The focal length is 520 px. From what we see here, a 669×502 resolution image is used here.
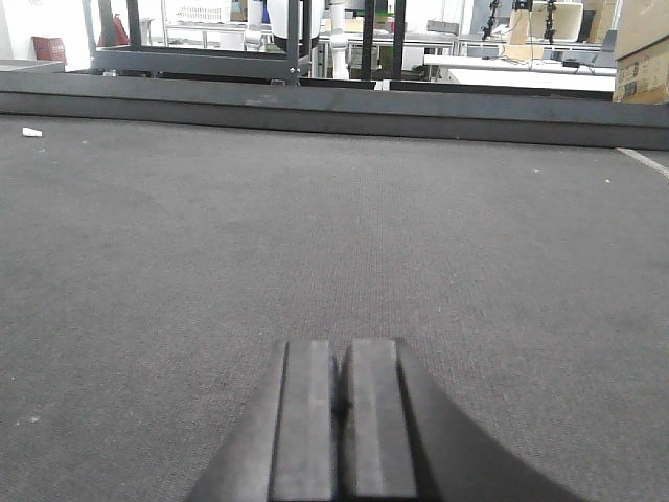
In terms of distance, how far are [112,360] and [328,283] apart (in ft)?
0.589

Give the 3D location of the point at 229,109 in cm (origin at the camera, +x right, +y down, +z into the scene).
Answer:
(-19.3, -23.2, 96.2)

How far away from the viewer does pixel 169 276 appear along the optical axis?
1.469 feet

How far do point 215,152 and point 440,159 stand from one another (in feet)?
1.164

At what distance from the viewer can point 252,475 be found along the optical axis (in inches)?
2.90

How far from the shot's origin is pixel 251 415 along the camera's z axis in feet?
0.290

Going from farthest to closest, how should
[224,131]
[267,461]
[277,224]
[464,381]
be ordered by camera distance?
[224,131], [277,224], [464,381], [267,461]

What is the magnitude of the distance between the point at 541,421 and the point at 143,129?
83.7 centimetres

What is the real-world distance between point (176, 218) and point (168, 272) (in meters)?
0.127

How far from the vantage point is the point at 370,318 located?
15.71 inches

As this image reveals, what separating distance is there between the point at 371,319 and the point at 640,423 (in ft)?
0.599

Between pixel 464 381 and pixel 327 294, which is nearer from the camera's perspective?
pixel 464 381

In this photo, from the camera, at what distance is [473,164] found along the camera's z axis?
0.792m

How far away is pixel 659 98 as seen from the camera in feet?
2.955

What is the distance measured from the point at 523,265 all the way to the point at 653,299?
0.350ft

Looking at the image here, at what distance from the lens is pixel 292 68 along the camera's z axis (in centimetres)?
162.8

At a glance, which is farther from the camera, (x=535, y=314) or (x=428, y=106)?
(x=428, y=106)

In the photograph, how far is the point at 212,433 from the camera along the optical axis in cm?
28.8

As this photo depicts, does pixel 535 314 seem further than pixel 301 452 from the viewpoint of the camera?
Yes

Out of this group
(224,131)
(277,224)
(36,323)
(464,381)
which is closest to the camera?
(464,381)

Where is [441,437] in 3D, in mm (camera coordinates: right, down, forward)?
(16, 31, 79)

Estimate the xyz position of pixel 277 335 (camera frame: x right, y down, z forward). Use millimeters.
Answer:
(-41, 74, 375)

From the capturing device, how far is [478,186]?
2.277 ft
